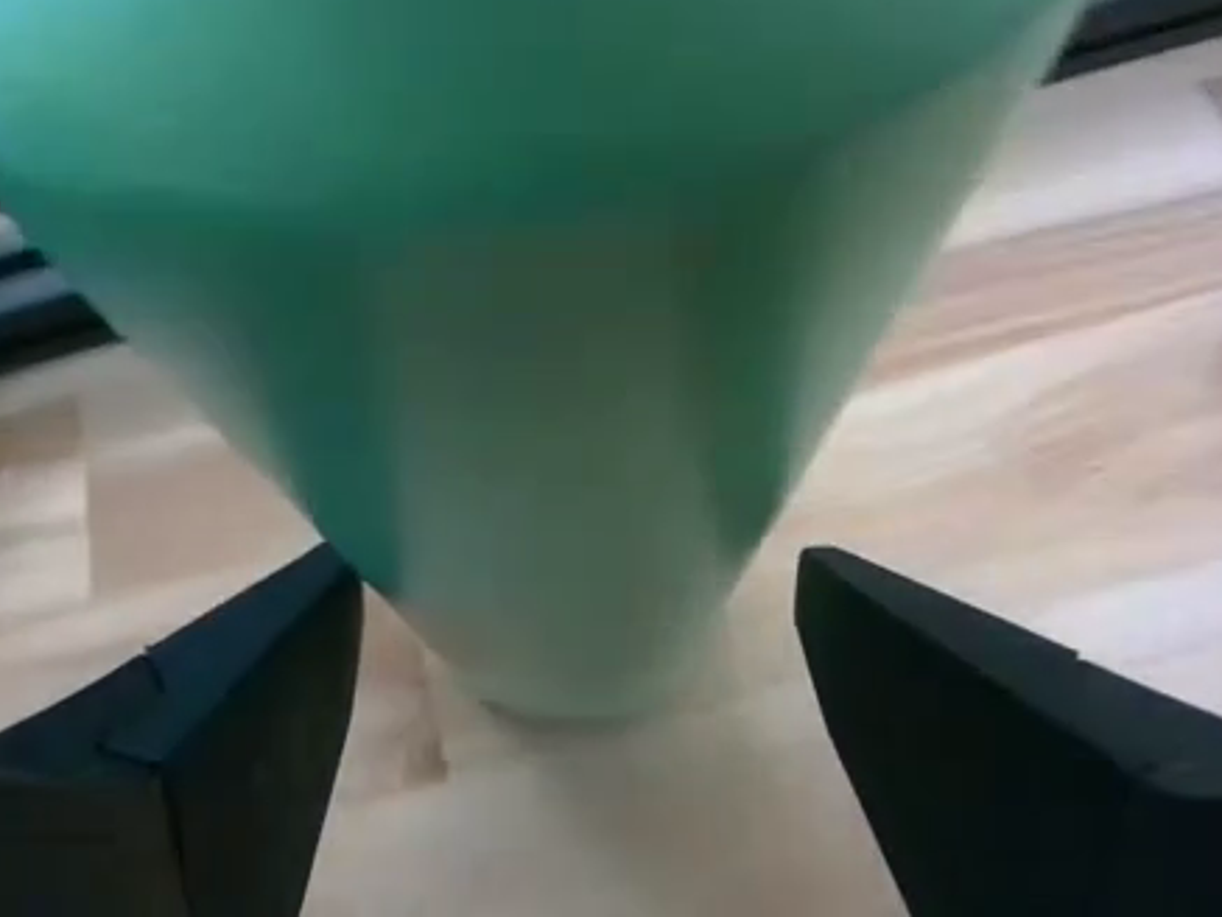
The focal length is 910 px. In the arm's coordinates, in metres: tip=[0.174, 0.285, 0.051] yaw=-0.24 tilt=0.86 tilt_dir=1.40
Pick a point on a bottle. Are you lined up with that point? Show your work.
Bottle: at (521, 275)
Spot straight below the gripper: (584, 580)
Error right in the picture ≈ -0.003 m
Error up in the picture ≈ -0.013 m (measured parallel to the ground, though from here the point appears above the landing spot)
Picture right, in the arm's axes = (cos(yaw), sin(yaw)) = (cos(-0.24), sin(-0.24)) = (0.971, -0.238)
Picture up, in the arm's axes = (-sin(yaw), cos(yaw)) = (0.238, 0.971)
Move = error right × picture right + error up × picture up = -0.003 × (0.971, -0.238) + (-0.013) × (0.238, 0.971) = (-0.006, -0.012) m
New position = tip + move = (0.174, 0.285) + (-0.006, -0.012) = (0.168, 0.273) m
Distance to move = √((-0.006)² + (-0.012)²) = 0.013 m
Lined up (within 0.02 m)? 0.013 < 0.02, so yes
